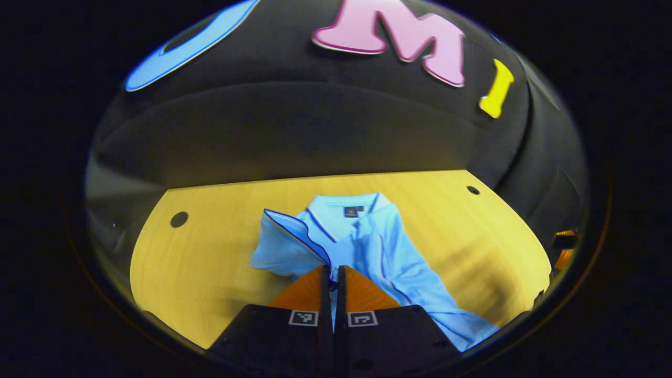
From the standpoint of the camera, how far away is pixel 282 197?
345mm

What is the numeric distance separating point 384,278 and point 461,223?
23.6 cm

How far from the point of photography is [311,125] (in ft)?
0.920

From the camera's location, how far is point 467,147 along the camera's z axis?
414 mm

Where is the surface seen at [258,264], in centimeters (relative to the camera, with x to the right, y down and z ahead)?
(-10.7, 11.4, 19.5)

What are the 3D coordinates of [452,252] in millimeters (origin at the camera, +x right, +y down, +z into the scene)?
(211, 124, 231)

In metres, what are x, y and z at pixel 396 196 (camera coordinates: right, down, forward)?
(0.139, 0.012, 0.364)

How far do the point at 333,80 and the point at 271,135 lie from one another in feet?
0.512

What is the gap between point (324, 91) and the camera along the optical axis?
9.00 inches

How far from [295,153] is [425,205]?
311 millimetres

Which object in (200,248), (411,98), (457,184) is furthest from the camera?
(457,184)

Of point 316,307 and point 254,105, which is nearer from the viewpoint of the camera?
point 316,307

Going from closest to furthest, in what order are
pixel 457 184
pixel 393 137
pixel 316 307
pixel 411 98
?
pixel 316 307 < pixel 411 98 < pixel 393 137 < pixel 457 184

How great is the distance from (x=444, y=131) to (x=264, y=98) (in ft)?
1.380

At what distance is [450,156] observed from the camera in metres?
0.431

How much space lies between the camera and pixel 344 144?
0.336 m

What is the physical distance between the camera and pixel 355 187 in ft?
1.279

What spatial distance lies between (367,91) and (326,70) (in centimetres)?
8.3

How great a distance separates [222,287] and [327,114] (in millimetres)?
361

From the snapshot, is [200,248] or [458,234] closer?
[200,248]

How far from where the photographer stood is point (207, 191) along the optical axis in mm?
339

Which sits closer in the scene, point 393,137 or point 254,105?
point 254,105

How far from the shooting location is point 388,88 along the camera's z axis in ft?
0.786
